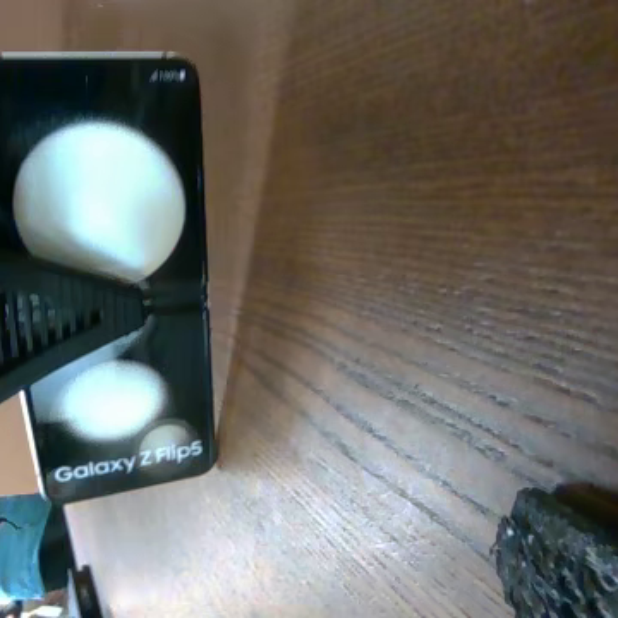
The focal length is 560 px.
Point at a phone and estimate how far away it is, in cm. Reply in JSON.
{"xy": [84, 117], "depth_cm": 15.7}
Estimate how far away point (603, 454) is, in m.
0.09
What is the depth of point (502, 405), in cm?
10.3
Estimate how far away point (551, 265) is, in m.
0.09
